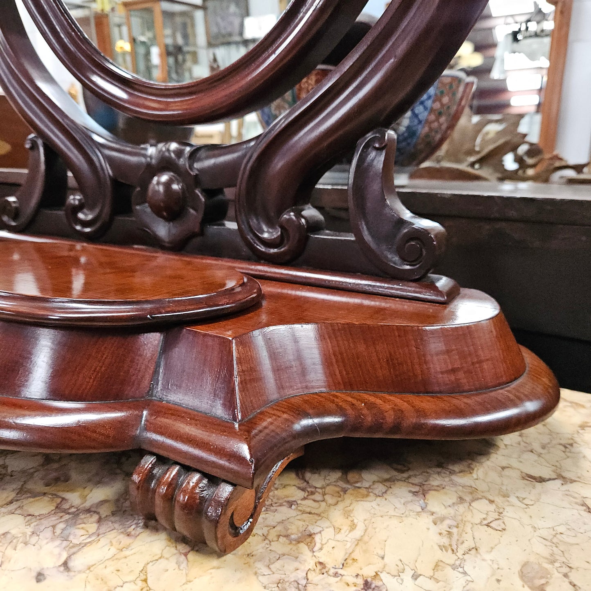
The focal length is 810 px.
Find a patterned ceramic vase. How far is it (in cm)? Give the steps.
Location: (411, 124)
Edges: (262, 108), (459, 117)
Apparent span = sqrt((459 - 262)^2 + (117 - 108)^2) = 197 px
Physical span: about 29.0 cm
Distance = focal length * physical span / apparent span = 810 * 29.0 / 197 = 119.2 cm
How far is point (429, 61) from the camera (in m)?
0.796
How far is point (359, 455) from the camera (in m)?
0.773
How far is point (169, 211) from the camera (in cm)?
96.3
